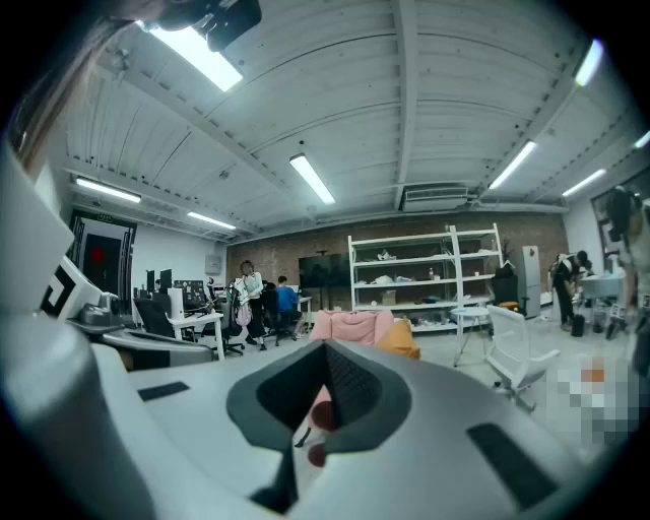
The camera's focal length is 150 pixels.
Identify whichever of the cushion at <399, 338> and pixel <319, 222> lies farther from the camera. Answer in a sentence.
Answer:
Depth comparison of the cushion at <399, 338> and pixel <319, 222>: the farther is pixel <319, 222>.
How far away does pixel <230, 259> sit from the point where this was shot? Answer in a sentence.
Answer:
The distance between the lens and pixel <230, 259> is 16.5 ft.
From this vantage point, how far off is pixel <221, 277>? Answer in a sentence.
Answer:
The picture puts pixel <221, 277> at a depth of 16.2 ft.
Camera-to-pixel <338, 174> range? Answer in a sentence.
Answer:
Relative to the camera, pixel <338, 174> sits at a depth of 7.8 ft.
If I'm looking through this camera, how far away is pixel <330, 183>? Answer in a sentence.
Answer:
Along the camera's viewing axis, pixel <330, 183> is 8.6 ft out.
